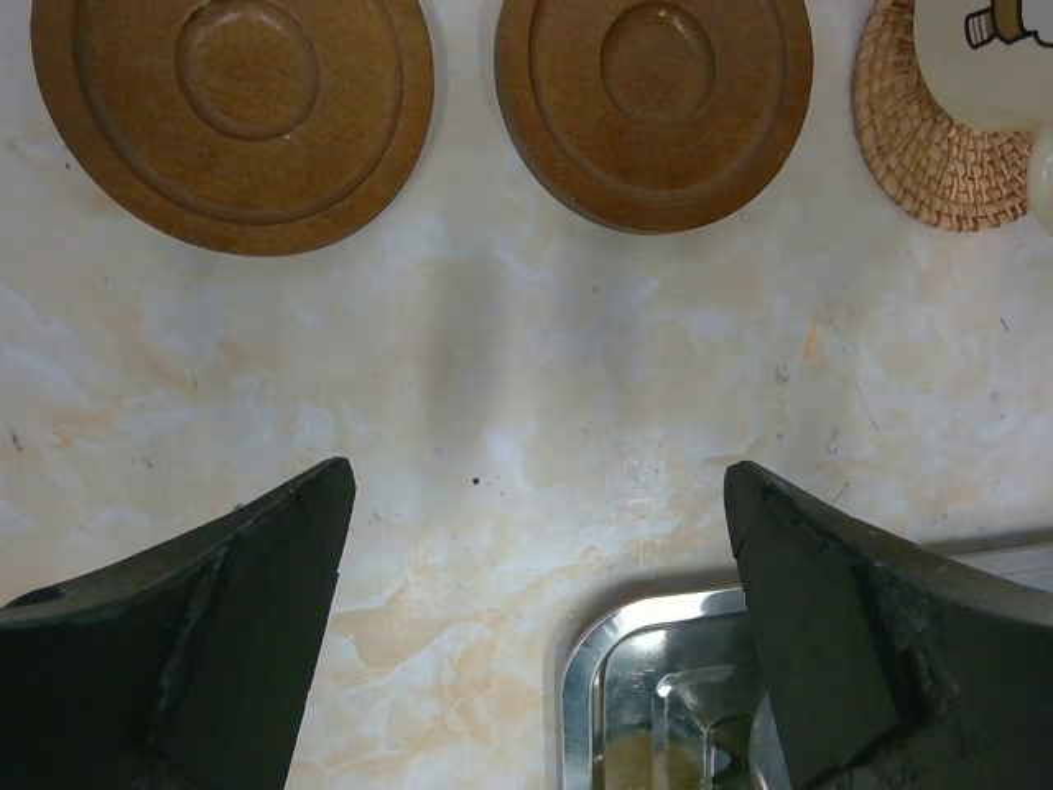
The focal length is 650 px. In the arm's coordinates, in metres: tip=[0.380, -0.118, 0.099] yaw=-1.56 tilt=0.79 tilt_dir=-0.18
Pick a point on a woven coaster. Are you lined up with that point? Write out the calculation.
Woven coaster: pixel (956, 176)
Where the gripper would land if lowered vertically: (498, 429)
Gap right in the image ≈ 0.179 m
Gap up in the image ≈ 0.094 m
Image right, in the arm's axes = (cos(yaw), sin(yaw)) = (cos(-1.56), sin(-1.56)) = (0.011, -1.000)
Image up, in the arm's axes = (-sin(yaw), cos(yaw)) = (1.000, 0.011)
Move = gap right * image right + gap up * image up = 0.179 * (0.011, -1.000) + 0.094 * (1.000, 0.011) = (0.096, -0.178) m
New position = tip + move = (0.380, -0.118) + (0.096, -0.178) = (0.476, -0.296) m
Distance to move = sqrt(0.096^2 + (-0.178)^2) = 0.202 m
Lined up (within 0.02 m)? 0.202 >= 0.02, so no
